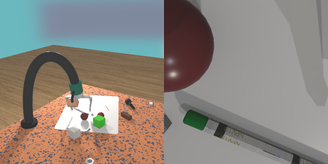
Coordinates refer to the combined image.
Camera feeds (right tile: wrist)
line length the spot at pixel <291, 41> to the ball at <165, 41>:
0.06 m.
camera depth of the pencil at <266, 149>:
0.13 m.
the spot at pixel <174, 114>/the ball at <165, 41> closer to camera:
The ball at <165, 41>.
